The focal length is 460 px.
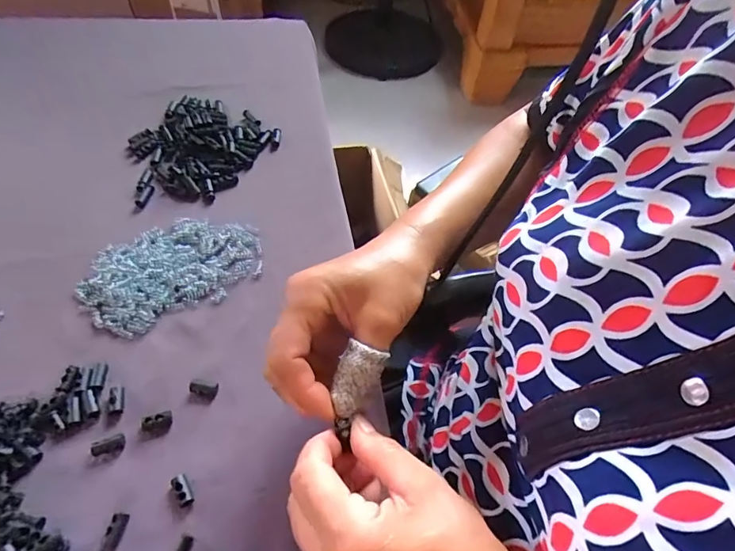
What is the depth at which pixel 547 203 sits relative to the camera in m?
0.262

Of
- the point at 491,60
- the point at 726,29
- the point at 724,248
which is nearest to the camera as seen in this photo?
the point at 724,248

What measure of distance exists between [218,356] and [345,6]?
6.424ft

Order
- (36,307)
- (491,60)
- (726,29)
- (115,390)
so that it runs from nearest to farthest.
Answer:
1. (726,29)
2. (115,390)
3. (36,307)
4. (491,60)

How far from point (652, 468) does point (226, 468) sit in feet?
0.798

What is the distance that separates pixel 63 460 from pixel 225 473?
105 mm

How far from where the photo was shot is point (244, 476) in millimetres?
296

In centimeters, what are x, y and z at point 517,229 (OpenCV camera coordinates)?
(9.1, -2.7, 27.0)

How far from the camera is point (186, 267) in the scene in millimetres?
390

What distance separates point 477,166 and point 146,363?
0.954 feet

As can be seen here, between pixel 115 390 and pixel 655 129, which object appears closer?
pixel 655 129

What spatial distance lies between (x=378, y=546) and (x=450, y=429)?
13.6cm

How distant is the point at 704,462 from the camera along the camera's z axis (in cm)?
16.2

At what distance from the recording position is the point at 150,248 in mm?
399

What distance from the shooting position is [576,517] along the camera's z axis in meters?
0.180

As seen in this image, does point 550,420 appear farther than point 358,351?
No

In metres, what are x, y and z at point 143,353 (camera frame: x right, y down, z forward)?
(-0.164, 0.058, 0.344)

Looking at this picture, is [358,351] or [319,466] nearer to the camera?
[319,466]

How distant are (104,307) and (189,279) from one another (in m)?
0.064

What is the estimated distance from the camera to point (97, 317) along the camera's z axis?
14.18 inches

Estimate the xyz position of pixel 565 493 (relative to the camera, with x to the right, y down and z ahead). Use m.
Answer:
(0.084, 0.092, 0.189)

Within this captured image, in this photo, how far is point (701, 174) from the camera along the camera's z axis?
0.617 ft

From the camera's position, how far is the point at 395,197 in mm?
1039
